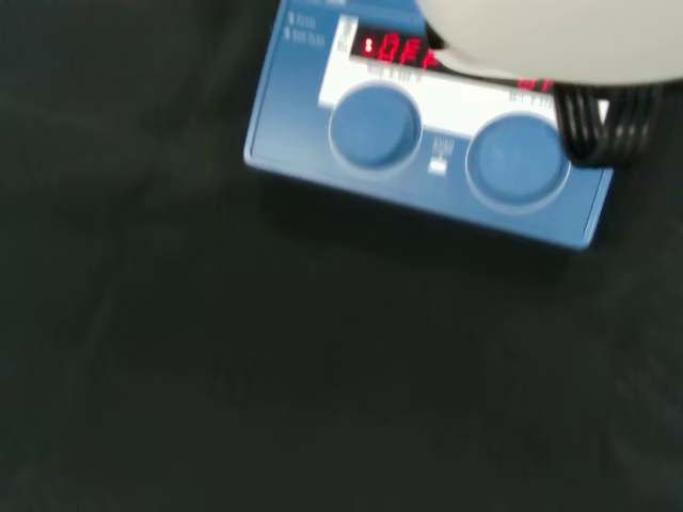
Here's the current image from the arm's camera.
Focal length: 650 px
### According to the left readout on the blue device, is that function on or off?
Off

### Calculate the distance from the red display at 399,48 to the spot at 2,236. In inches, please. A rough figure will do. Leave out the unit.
8

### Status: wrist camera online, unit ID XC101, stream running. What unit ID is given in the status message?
The unit ID is XC101.

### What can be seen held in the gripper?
Nothing can be seen held in the gripper.

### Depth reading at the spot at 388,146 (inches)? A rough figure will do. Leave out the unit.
11

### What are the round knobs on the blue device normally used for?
They are normally turned to adjust the device's settings.

